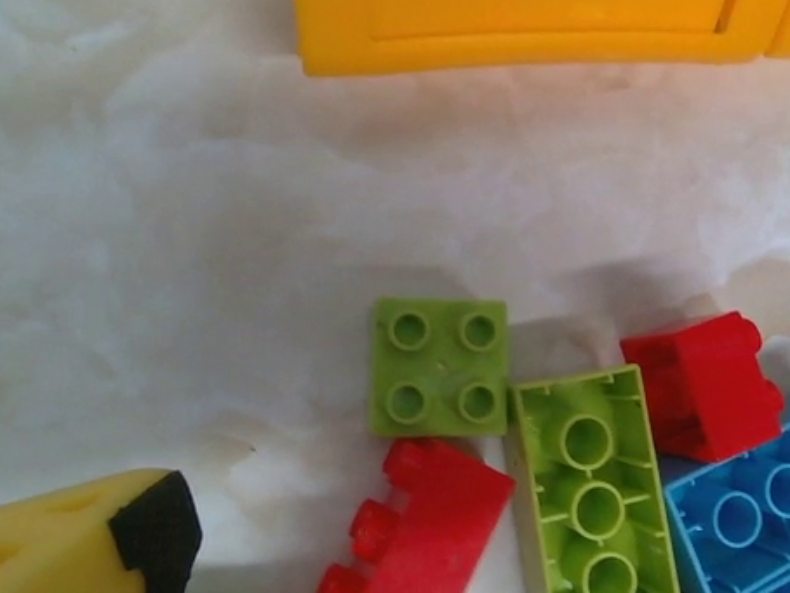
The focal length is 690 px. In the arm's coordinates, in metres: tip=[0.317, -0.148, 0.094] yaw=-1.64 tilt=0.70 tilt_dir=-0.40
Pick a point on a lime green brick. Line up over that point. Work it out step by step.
Lime green brick: at (442, 352)
Going straight down, the gripper lands at: (430, 467)
Gap right in the picture ≈ 0.003 m
Gap up in the picture ≈ 0.025 m
Picture right, in the arm's axes = (cos(yaw), sin(yaw)) = (cos(-1.64), sin(-1.64)) = (-0.069, -0.998)
Picture up, in the arm's axes = (-sin(yaw), cos(yaw)) = (0.998, -0.069)
Move = gap right × picture right + gap up × picture up = 0.003 × (-0.069, -0.998) + 0.025 × (0.998, -0.069) = (0.025, -0.005) m
Goal = tip + move = (0.317, -0.148) + (0.025, -0.005) = (0.342, -0.153) m
Length of the move = √(0.025² + (-0.005)²) = 0.025 m
Lined up before moving (within 0.02 m)? 0.025 ≥ 0.02, so no
